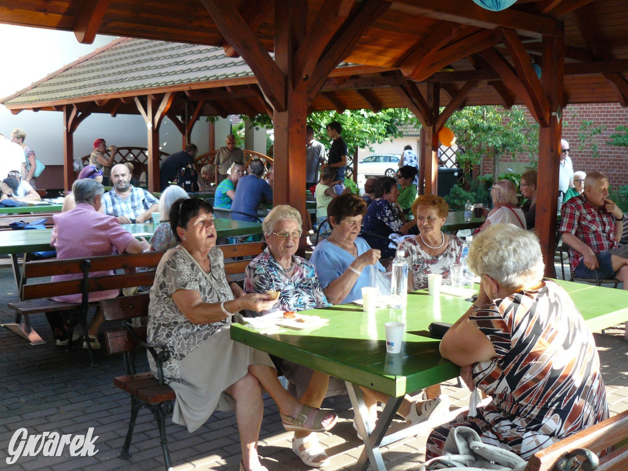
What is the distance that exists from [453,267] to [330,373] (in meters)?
1.50

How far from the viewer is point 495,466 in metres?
2.09

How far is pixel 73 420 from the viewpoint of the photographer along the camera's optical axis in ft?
12.2

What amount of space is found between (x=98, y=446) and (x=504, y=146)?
53.7ft

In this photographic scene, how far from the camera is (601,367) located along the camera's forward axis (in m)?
4.78

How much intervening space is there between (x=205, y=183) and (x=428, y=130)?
20.2 ft

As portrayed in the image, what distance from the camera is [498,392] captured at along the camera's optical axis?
2.25 meters

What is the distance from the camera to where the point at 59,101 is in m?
13.8

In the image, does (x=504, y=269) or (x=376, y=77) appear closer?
(x=504, y=269)

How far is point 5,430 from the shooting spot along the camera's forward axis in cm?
354

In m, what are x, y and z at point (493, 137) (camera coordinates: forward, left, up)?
(17.86, -4.94, 2.70)

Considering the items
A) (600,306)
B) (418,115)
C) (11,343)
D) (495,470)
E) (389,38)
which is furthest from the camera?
(418,115)

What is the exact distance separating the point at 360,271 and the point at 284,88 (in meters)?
1.67

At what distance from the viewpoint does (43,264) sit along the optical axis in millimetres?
4148

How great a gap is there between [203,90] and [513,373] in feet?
42.6

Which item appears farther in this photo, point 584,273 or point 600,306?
point 584,273

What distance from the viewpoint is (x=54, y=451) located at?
3324 millimetres

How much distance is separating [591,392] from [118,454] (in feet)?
7.41

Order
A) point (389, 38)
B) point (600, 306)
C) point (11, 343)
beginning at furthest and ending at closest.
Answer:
point (389, 38)
point (11, 343)
point (600, 306)

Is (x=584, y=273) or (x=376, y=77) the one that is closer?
(x=584, y=273)

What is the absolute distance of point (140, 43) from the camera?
16484mm

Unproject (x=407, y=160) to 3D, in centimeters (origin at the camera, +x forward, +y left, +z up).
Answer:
(1564, -225, 179)

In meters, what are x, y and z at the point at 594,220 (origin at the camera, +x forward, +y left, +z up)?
(5.72, -2.47, 0.13)
